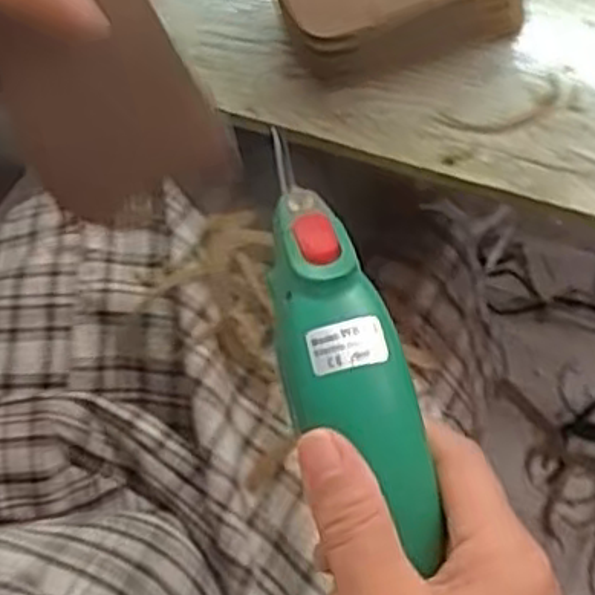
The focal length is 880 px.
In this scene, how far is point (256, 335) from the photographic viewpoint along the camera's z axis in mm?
474

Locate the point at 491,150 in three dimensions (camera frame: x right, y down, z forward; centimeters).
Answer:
(10.0, -7.5, 44.0)

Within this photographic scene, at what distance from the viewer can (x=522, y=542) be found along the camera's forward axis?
0.273 metres

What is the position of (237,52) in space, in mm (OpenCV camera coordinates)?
(-34, -139, 487)

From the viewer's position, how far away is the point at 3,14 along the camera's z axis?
33.9 centimetres

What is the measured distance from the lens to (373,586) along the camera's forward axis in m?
0.267

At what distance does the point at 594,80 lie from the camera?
17.57 inches

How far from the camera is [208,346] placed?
1.527ft

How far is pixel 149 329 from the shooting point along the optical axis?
1.626 ft

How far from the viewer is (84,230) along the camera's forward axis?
50.2cm

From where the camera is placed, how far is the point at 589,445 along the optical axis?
35.85 inches

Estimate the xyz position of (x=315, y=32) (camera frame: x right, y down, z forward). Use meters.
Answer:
(0.009, -0.131, 0.422)
